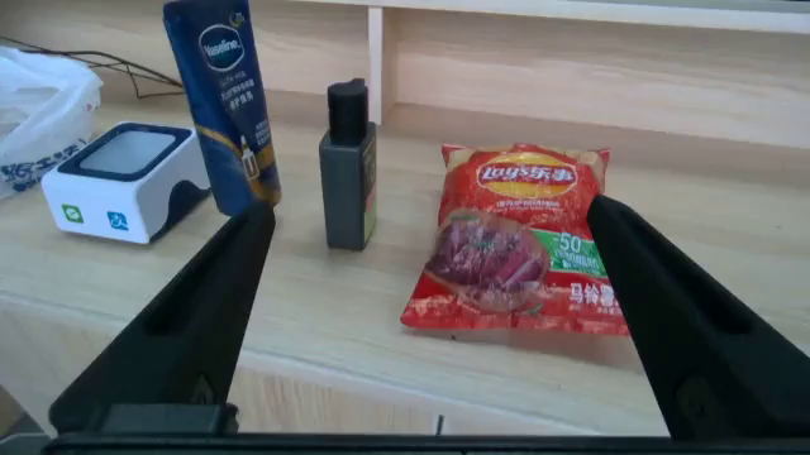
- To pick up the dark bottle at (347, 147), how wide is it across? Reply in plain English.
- Close to 0.044 m.
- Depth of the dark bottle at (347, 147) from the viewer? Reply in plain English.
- It's about 0.309 m away.
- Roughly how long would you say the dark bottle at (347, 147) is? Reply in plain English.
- I make the dark bottle at (347, 147) about 0.138 m.
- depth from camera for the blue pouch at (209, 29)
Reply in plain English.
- It's 0.279 m away.
